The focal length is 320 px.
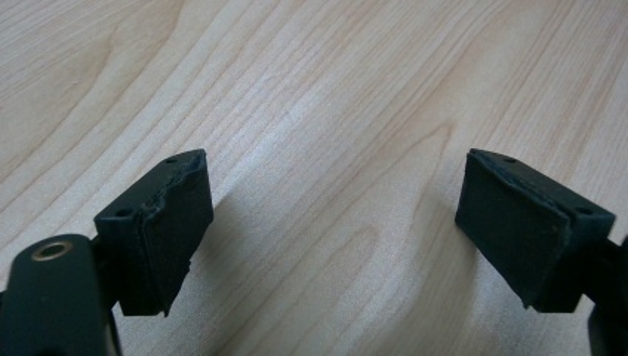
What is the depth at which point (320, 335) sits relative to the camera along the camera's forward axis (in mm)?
87

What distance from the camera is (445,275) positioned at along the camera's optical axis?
0.09m

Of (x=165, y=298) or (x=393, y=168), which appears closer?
(x=165, y=298)

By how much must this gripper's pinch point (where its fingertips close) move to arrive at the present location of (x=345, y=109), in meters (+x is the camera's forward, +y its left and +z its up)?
(0.006, -0.002, 0.027)

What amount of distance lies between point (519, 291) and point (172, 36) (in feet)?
0.48

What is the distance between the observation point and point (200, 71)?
124 millimetres

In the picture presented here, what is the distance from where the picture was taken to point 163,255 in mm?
67

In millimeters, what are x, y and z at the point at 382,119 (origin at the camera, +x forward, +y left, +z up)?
(116, -25, 21)

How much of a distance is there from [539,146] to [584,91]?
0.112 ft

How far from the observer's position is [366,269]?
9.5 centimetres

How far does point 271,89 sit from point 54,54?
89 mm

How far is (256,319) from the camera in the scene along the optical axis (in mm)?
89

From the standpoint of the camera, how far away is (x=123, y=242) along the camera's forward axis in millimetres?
60

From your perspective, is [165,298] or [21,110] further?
[21,110]

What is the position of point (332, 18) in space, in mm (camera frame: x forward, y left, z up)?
(136, -8, 68)

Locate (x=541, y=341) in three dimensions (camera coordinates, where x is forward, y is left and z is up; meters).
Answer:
(0.087, -0.062, -0.045)

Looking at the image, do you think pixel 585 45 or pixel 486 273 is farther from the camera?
pixel 585 45

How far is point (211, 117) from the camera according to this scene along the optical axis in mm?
115

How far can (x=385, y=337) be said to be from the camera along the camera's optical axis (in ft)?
0.29

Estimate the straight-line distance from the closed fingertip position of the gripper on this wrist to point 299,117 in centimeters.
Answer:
2.8

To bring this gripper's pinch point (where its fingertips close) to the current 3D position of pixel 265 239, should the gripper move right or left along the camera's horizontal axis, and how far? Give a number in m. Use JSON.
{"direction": "left", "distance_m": 0.025}

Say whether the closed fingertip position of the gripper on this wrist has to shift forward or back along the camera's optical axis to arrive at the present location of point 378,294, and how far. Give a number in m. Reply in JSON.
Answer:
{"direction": "back", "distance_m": 0.020}

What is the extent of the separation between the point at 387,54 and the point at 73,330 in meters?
0.13

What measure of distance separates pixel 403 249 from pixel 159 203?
0.07 meters

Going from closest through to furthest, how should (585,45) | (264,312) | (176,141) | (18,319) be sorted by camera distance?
(18,319) → (264,312) → (176,141) → (585,45)

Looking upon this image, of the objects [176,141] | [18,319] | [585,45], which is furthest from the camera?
[585,45]

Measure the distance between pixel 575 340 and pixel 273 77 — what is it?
0.12 meters
